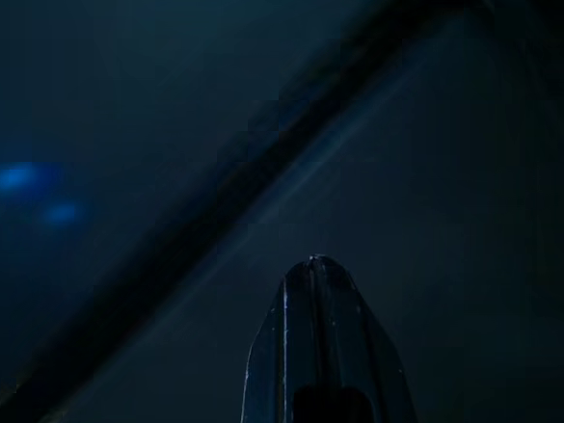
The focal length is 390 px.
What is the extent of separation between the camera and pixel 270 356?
7.9cm

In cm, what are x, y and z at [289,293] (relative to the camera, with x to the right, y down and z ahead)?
(0.2, 1.9, 9.2)

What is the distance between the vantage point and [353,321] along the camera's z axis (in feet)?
0.271

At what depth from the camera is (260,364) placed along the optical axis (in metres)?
0.080

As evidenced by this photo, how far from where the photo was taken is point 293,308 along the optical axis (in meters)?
0.086

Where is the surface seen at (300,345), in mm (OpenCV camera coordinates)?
(4, 26, 76)

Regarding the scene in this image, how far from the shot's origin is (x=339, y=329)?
7.9 centimetres

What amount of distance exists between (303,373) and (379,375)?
1.5 cm

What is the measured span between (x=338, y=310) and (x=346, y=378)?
1.6 centimetres

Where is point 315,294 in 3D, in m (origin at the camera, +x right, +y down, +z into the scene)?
(0.008, 0.019, 0.090)

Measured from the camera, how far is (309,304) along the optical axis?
8.8 centimetres

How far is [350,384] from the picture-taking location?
0.069m

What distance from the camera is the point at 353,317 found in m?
0.084

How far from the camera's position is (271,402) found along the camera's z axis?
0.230 ft
